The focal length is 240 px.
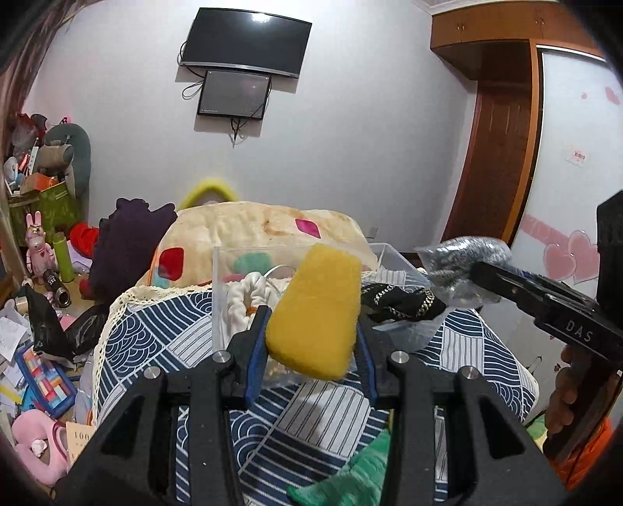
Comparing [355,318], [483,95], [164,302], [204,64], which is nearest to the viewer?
[355,318]

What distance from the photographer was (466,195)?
1.93 meters

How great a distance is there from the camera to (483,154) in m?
1.69

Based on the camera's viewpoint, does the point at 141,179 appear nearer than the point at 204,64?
No

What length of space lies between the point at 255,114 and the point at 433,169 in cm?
162.7

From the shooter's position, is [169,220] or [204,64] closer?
[169,220]

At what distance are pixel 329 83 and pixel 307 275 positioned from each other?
1643mm

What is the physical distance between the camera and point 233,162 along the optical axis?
53.83 inches

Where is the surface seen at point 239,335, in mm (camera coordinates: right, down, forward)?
(-30, 35, 93)

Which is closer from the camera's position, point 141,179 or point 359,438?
point 359,438

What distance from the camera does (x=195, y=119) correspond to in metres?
1.15

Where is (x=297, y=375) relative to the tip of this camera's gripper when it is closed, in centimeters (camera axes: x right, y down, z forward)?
(-1.3, 7.8, 7.0)

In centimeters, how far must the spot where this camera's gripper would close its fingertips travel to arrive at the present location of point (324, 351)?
3.8

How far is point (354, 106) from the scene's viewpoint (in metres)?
1.44

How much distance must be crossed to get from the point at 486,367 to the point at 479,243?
0.22 meters

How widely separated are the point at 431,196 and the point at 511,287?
2.27 m

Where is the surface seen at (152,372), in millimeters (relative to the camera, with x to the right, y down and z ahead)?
(-57, 43, 63)

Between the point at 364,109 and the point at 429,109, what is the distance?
690 mm

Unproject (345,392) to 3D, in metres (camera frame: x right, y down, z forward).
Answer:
(0.034, 0.141, 0.209)

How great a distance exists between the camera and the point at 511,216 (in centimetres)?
100.2

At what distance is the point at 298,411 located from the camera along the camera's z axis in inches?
7.37

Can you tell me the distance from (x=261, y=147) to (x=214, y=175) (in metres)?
0.35

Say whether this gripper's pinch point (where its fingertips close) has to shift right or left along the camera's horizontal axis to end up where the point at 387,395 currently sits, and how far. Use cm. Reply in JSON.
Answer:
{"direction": "right", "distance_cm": 2.4}

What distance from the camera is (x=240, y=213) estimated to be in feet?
2.47

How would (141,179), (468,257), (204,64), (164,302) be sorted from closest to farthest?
(468,257)
(164,302)
(204,64)
(141,179)

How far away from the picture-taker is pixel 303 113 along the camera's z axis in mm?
1362

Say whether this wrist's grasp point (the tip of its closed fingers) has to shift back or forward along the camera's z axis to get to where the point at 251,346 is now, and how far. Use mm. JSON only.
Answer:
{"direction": "back", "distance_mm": 44}
